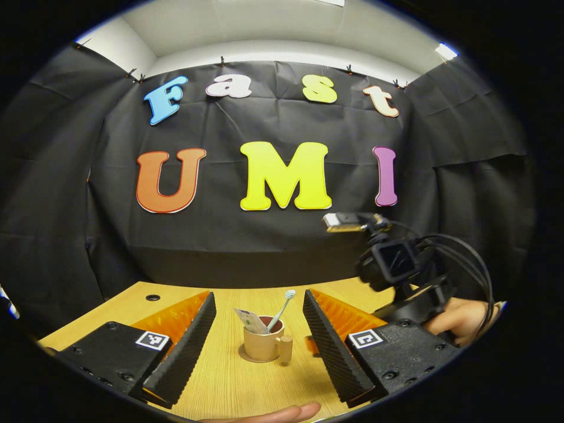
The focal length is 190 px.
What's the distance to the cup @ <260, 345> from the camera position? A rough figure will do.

About 9 in

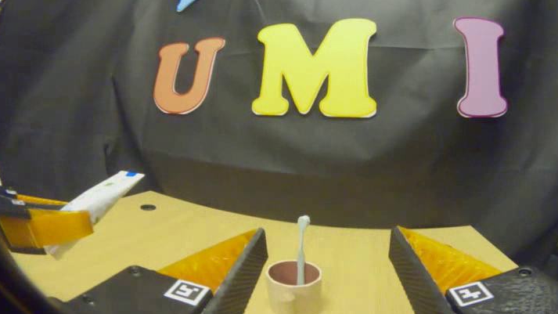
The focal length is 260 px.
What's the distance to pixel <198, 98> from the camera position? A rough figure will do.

About 31 in

